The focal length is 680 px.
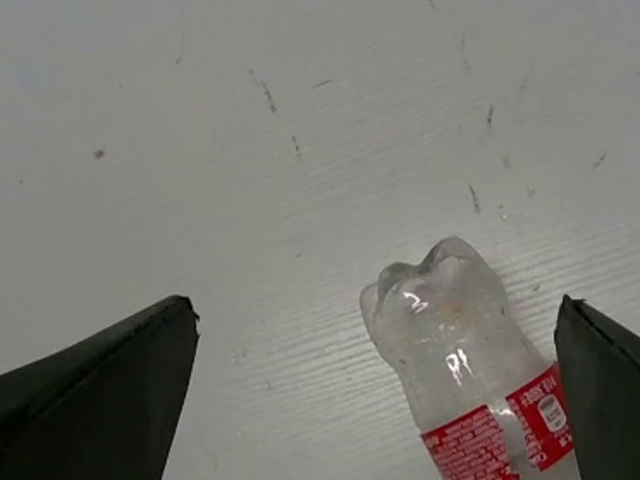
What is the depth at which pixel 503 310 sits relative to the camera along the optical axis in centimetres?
28.5

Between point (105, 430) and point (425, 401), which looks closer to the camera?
point (105, 430)

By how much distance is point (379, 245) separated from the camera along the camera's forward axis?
0.346 metres

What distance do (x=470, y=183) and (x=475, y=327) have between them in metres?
0.092

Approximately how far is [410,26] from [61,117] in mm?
226

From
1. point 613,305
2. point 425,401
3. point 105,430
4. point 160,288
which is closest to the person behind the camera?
point 105,430

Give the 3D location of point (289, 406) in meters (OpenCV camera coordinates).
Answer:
(-0.014, 0.084, 0.342)

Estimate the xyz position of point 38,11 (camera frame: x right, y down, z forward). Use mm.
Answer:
(-185, -152, 471)

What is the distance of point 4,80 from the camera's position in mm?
466

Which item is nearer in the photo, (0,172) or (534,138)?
(534,138)

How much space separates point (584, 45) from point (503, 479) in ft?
0.719

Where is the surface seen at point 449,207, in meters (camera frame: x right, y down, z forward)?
(0.066, -0.017, 0.338)

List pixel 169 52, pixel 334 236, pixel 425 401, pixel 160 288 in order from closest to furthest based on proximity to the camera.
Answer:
pixel 425 401
pixel 334 236
pixel 160 288
pixel 169 52

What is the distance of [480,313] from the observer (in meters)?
0.277

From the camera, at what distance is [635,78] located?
319mm

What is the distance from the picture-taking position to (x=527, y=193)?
12.80 inches

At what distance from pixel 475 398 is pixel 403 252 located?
101 mm

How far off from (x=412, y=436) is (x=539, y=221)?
0.395 feet

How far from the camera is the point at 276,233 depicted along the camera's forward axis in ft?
1.210

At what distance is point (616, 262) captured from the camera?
11.89 inches

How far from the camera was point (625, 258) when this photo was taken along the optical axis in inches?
11.85

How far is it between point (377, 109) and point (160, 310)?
0.251 metres

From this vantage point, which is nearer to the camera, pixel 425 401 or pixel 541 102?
pixel 425 401
